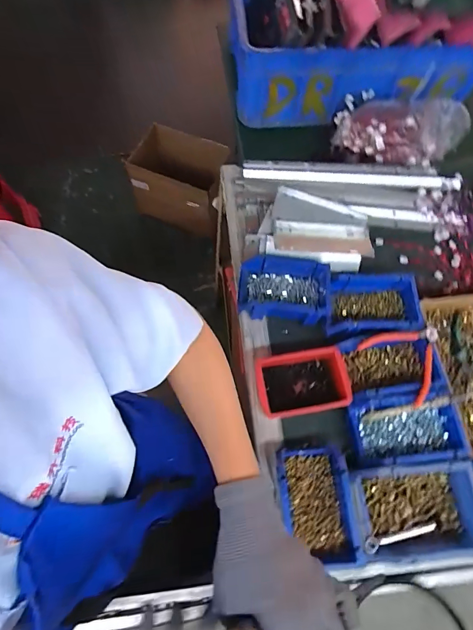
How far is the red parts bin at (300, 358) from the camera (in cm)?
63.1
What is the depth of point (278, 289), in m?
0.658
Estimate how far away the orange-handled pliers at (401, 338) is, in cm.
61.0
